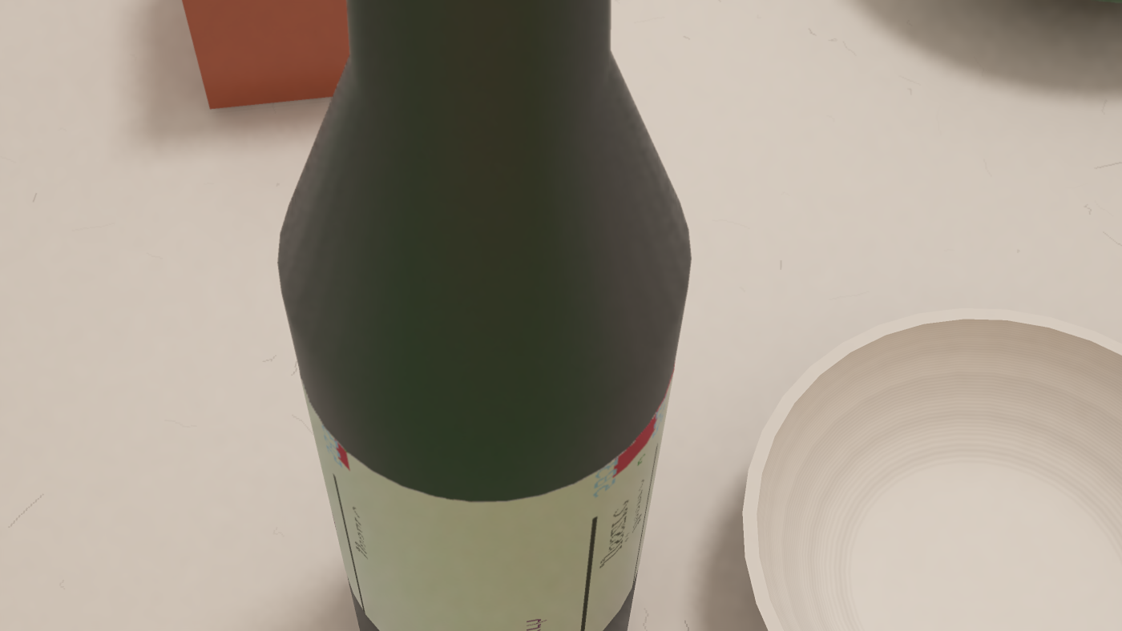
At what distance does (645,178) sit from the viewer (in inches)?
7.72

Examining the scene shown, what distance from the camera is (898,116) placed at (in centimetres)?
41.4

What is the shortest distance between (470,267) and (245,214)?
21.8 cm

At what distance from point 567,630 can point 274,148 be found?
182mm

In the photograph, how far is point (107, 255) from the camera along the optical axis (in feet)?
1.252

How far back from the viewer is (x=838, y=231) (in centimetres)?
39.2

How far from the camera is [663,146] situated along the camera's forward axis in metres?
0.406

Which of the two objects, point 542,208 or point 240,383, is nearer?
point 542,208

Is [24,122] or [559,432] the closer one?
[559,432]

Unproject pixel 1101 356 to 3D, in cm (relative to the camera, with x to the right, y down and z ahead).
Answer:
(12.4, 0.9, 34.2)

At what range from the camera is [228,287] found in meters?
0.377

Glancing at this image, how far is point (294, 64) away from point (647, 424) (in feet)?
0.682

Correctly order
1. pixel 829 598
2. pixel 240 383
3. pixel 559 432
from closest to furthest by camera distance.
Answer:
pixel 559 432
pixel 829 598
pixel 240 383

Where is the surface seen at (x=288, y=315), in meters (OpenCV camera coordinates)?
(-0.039, 0.000, 0.213)

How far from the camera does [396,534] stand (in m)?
0.238

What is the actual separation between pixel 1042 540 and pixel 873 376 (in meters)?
0.053

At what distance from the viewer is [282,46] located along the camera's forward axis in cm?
39.2

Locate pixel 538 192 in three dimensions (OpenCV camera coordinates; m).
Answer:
(-0.003, -0.015, 0.180)

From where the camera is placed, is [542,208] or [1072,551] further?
[1072,551]

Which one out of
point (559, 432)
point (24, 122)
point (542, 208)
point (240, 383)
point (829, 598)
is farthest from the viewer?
point (24, 122)

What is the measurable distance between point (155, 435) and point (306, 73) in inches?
4.28

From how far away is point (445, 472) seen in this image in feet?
0.698
